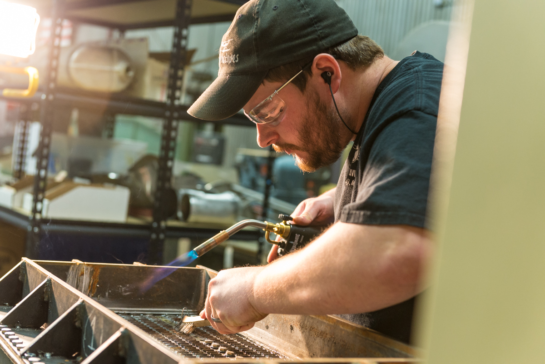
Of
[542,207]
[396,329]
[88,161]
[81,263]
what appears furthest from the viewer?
[88,161]

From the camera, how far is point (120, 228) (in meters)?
2.28

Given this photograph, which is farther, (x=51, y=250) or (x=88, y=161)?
(x=88, y=161)

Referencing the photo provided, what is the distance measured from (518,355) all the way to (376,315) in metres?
0.57

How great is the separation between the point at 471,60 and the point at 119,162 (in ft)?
8.90

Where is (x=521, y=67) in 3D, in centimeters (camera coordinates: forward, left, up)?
(41, -20, 9)

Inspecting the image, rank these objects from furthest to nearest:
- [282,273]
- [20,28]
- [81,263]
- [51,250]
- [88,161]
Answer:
[88,161], [51,250], [20,28], [81,263], [282,273]

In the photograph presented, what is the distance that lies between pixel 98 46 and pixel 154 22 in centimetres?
82

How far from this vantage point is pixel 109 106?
2350 mm

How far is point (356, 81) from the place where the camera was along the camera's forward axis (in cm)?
110

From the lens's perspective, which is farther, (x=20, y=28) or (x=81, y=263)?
(x=20, y=28)

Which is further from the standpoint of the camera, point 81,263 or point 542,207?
point 81,263

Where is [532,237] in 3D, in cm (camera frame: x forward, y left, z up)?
(43, -22, -5)

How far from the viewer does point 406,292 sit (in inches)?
29.2

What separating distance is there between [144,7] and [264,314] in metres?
2.35

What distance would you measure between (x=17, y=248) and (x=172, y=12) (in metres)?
1.51

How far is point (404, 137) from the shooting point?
78cm

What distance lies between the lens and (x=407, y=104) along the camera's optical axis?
83cm

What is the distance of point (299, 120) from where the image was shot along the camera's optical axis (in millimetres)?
1132

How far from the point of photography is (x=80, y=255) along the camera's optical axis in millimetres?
2240

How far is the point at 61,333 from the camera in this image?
852 millimetres

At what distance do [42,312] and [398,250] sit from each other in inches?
29.6

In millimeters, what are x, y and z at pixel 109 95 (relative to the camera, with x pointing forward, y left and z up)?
(2301, 750, 397)
